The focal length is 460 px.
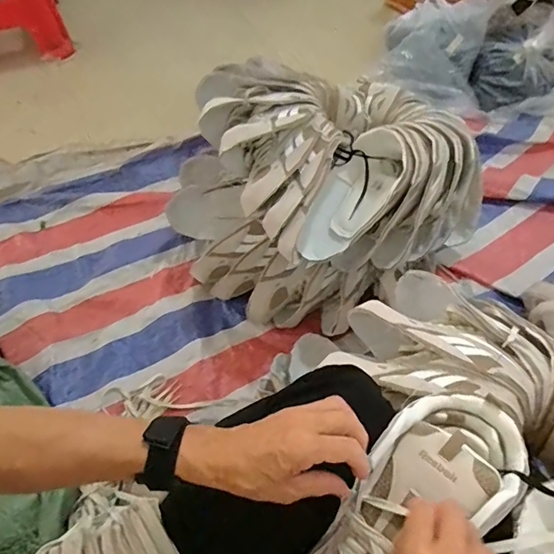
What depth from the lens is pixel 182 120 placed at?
5.089 feet

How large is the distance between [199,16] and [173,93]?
29.7cm

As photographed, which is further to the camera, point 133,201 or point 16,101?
point 16,101

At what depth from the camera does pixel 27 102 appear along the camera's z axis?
4.016 ft

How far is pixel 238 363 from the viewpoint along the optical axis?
82.0 centimetres

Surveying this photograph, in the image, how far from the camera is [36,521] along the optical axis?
0.64 m

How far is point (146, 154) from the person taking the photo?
1050 millimetres

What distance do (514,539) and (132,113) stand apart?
1442 mm

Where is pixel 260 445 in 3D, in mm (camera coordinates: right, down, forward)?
(-13, 126, 344)

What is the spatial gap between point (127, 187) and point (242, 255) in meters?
0.39

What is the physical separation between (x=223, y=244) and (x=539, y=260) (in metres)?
0.66

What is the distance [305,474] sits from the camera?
0.35m

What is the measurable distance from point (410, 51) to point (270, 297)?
2.383 ft

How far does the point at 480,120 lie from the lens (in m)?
1.17

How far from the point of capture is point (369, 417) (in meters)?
0.47

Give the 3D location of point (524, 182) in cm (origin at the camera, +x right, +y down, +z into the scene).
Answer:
(56.3, -21.6, 104.2)

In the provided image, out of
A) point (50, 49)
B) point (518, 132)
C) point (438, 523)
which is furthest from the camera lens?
point (50, 49)

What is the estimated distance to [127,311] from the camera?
2.873ft

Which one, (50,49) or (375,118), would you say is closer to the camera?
(375,118)

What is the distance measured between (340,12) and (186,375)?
1.53 m

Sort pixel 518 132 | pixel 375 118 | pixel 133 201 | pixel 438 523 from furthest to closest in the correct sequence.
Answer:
pixel 518 132 > pixel 133 201 > pixel 375 118 > pixel 438 523

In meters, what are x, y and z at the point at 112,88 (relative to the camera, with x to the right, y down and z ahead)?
(-0.493, -0.566, 1.376)

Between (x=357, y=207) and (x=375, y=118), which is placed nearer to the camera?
(x=357, y=207)
